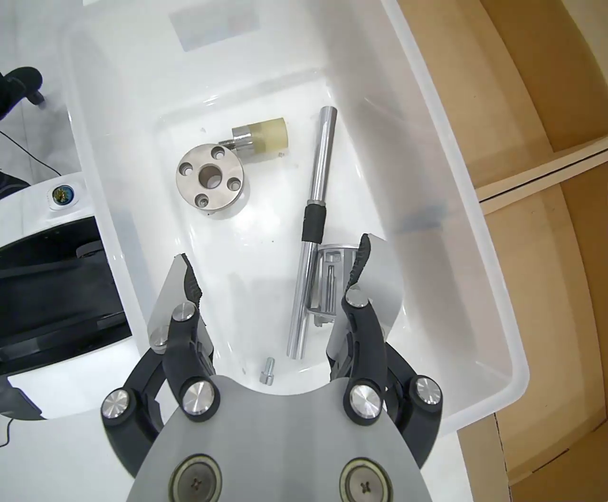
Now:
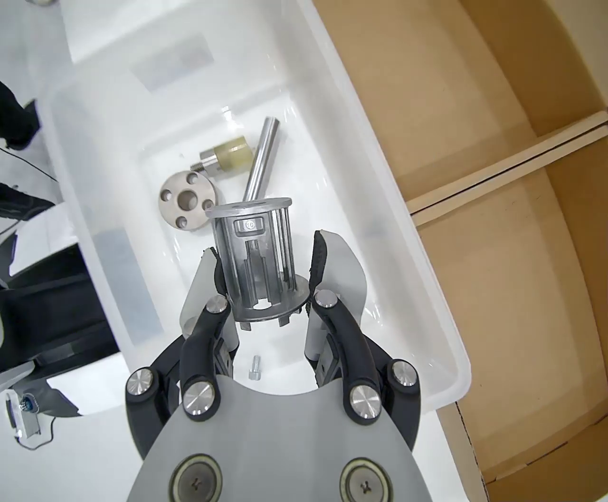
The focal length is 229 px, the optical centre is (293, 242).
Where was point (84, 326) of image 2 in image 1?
[55, 319]
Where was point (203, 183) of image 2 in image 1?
[230, 159]
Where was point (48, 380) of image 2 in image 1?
[9, 378]
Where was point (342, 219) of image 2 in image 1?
[372, 213]
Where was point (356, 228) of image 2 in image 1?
[386, 224]
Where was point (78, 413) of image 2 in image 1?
[40, 417]
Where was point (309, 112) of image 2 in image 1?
[347, 100]
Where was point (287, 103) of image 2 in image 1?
[323, 89]
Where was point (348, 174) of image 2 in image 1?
[383, 167]
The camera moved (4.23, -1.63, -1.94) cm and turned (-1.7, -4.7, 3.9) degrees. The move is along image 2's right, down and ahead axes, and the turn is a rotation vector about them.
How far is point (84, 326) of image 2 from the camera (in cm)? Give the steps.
Same point in image 1: (55, 319)
Lens distortion: too large to triangulate
Depth ~ 57.1 cm
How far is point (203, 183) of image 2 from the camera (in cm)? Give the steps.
Same point in image 1: (230, 159)
Lens distortion: small
Corrected for the turn = (230, 159) rotated by (1.7, 4.7, -3.9) degrees = (244, 157)
Disparity in x = 244 - 203 = 41 px
Pixels from centre = 244 - 293 = -49 px
Depth = (focal length * move right - pixels from centre * move ahead) / disparity = (229 * 4.23 - (-49) * (-1.94)) / 41 = (968.67 - 95.06) / 41 = 873.61 / 41 = 21.3 cm
